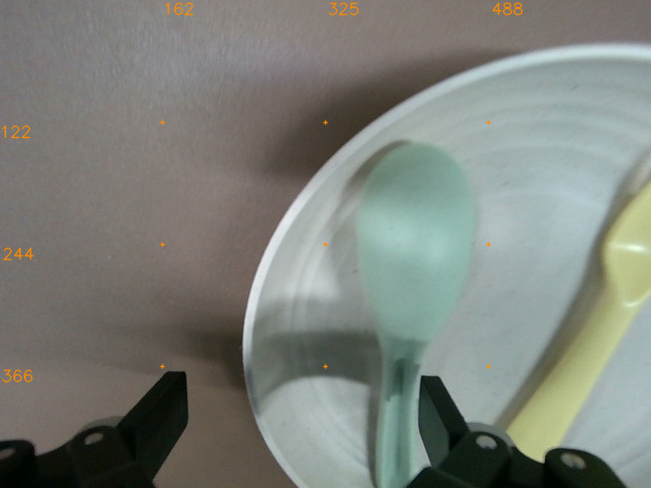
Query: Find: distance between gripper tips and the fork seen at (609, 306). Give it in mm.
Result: Roughly 123 millimetres.
